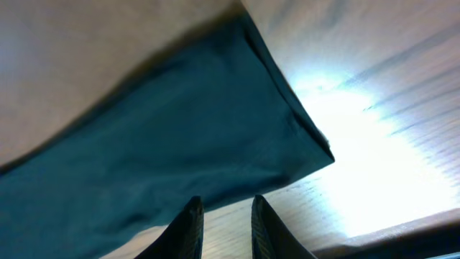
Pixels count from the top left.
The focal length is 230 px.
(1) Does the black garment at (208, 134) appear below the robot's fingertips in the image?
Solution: No
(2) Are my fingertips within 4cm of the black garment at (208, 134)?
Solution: No
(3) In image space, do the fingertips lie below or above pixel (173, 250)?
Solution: Above
